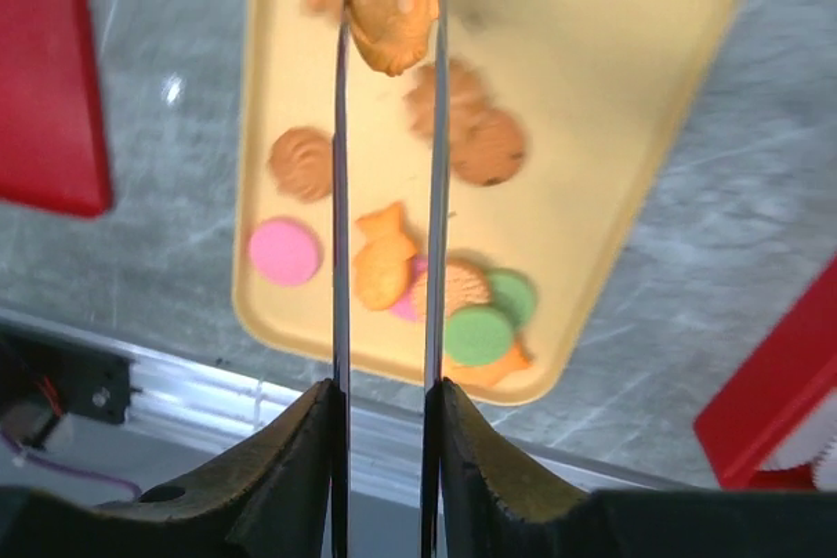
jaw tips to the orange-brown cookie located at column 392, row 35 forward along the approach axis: 0.12m
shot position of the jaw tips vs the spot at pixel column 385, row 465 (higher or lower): higher
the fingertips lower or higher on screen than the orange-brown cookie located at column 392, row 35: lower
